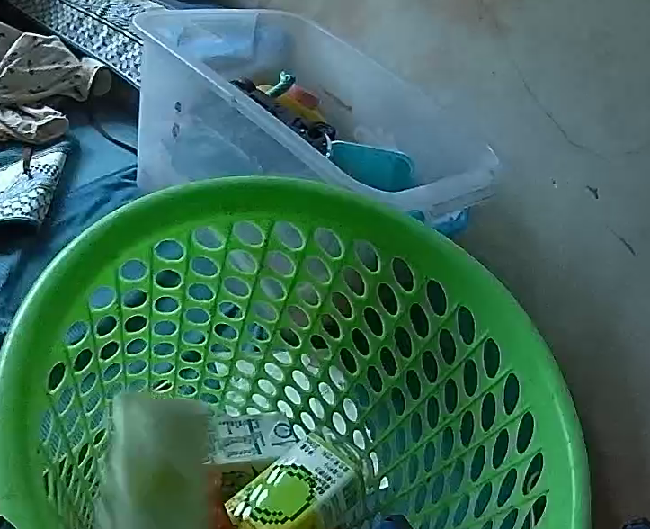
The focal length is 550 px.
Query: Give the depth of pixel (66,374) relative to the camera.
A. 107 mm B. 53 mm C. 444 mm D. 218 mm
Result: D
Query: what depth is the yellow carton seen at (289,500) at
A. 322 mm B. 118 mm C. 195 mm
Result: A
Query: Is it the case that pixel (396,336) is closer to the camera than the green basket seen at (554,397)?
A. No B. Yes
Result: A
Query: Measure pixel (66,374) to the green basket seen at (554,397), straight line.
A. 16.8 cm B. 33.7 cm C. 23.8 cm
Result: C
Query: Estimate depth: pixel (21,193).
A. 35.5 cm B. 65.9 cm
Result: B
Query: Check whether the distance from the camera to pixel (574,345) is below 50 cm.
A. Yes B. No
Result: B
